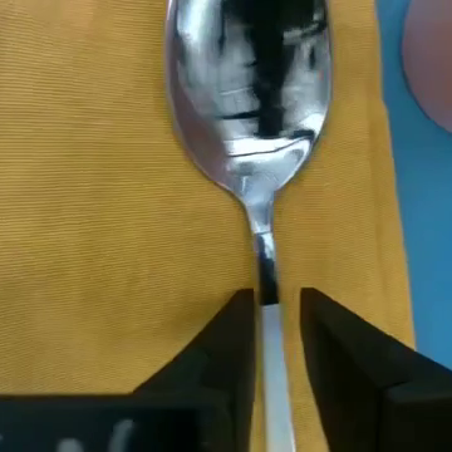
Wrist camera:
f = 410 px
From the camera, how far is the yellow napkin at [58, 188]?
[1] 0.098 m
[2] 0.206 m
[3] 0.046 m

1

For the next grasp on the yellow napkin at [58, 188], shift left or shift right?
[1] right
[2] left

2

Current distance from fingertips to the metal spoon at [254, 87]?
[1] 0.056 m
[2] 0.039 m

1

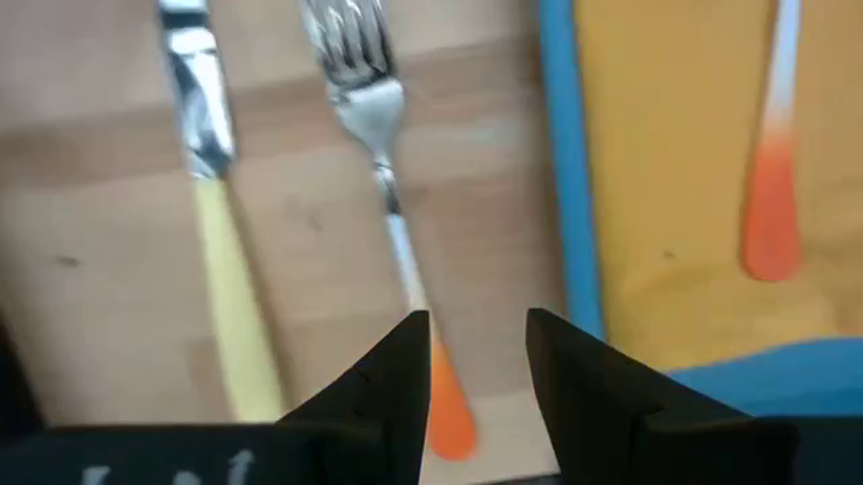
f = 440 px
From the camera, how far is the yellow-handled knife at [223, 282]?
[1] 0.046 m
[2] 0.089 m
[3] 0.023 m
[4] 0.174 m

4

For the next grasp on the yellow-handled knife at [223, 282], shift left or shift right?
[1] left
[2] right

1

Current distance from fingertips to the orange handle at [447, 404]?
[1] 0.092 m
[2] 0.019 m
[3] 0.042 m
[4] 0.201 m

1

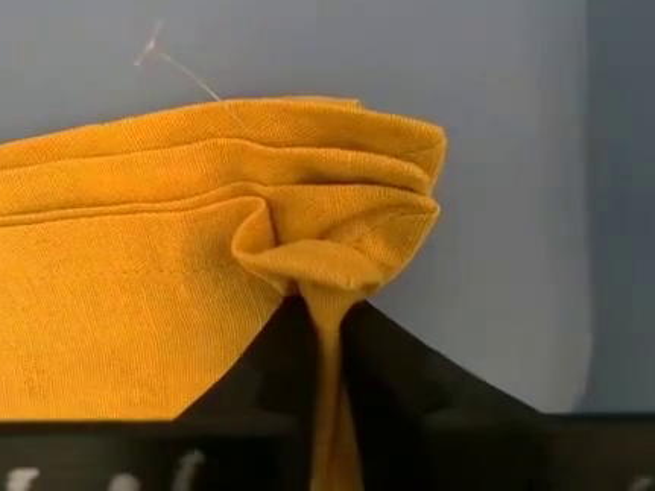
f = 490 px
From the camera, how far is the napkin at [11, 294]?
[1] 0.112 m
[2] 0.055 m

1

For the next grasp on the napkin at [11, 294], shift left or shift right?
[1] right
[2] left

2

